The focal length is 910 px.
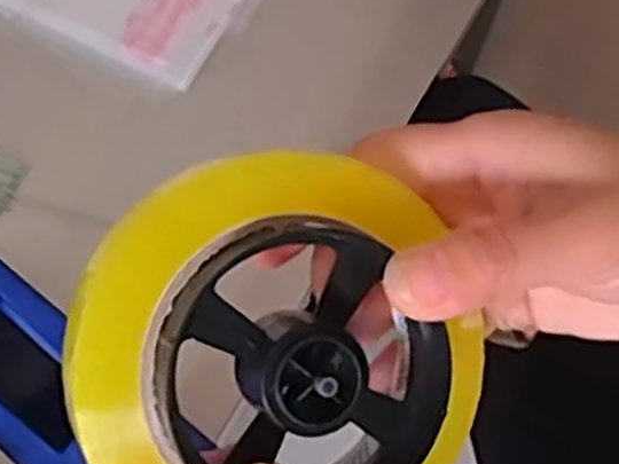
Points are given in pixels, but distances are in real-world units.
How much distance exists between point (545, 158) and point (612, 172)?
17mm

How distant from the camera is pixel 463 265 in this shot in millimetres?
222

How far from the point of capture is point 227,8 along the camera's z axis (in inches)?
23.15

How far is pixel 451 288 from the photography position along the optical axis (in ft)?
0.725

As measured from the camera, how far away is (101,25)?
1.903 feet

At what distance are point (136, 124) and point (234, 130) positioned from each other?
0.061 meters

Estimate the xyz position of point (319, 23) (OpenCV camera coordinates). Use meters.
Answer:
(0.006, -0.139, 0.603)

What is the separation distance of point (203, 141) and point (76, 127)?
3.08 inches

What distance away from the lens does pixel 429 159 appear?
25.3 cm

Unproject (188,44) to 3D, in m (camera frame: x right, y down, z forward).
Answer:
(-0.078, -0.121, 0.578)

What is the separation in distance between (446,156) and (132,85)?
35.1cm

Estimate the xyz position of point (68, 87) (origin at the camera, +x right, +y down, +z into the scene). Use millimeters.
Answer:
(-151, -90, 560)

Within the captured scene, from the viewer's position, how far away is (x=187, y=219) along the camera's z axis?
0.728ft

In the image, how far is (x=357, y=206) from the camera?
237mm

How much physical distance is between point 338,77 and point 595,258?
385 millimetres

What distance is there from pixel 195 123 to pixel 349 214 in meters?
0.340

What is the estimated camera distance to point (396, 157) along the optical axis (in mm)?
254

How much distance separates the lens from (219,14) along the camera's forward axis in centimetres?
58.7

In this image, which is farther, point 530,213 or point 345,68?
point 345,68

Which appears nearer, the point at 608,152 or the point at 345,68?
the point at 608,152
